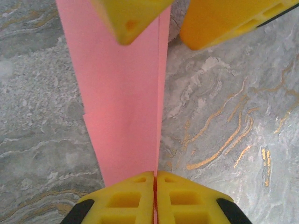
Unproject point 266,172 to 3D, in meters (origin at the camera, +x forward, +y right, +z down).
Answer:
(0.113, 0.072, 0.038)

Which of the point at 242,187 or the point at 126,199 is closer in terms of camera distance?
the point at 126,199

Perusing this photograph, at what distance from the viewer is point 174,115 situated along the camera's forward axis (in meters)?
0.116

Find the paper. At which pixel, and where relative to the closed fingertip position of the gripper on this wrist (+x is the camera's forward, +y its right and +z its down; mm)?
(121,103), offset (21, -20, -41)

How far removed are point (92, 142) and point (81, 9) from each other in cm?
8.9

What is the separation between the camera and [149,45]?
12.0 centimetres

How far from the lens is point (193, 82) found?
0.120 m

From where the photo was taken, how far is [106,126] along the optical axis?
0.367 ft

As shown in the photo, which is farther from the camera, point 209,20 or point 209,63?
point 209,63

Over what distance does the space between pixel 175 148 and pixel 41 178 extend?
0.082 metres

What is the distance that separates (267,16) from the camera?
8.6cm

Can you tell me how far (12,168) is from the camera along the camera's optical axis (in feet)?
0.351

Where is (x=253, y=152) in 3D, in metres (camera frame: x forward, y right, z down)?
(0.114, 0.064, 0.025)

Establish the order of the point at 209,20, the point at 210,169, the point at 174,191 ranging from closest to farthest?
the point at 174,191 < the point at 209,20 < the point at 210,169

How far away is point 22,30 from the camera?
4.78 inches

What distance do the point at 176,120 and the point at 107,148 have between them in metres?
0.046

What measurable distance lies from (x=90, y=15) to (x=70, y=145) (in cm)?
8.7

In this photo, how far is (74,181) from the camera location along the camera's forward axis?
0.107 m
